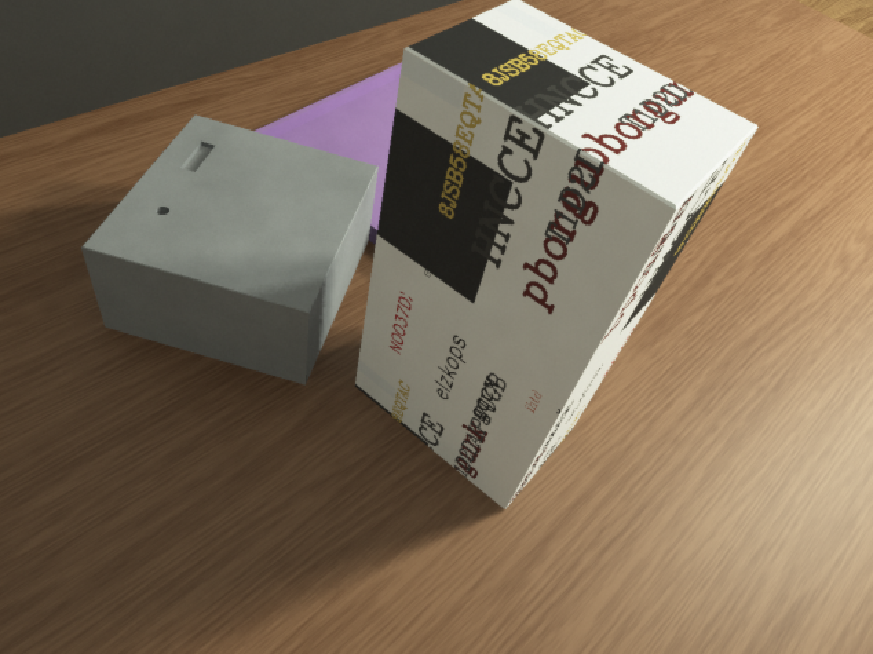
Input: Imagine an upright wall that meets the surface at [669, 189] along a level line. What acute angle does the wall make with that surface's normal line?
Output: 0°.
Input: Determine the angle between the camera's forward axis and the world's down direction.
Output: 41°.
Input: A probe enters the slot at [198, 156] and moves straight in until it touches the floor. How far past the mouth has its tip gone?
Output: 0.003 m.
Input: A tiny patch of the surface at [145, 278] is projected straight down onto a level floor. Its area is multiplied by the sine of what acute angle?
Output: 0°.
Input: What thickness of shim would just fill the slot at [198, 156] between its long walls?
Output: 0.008 m.
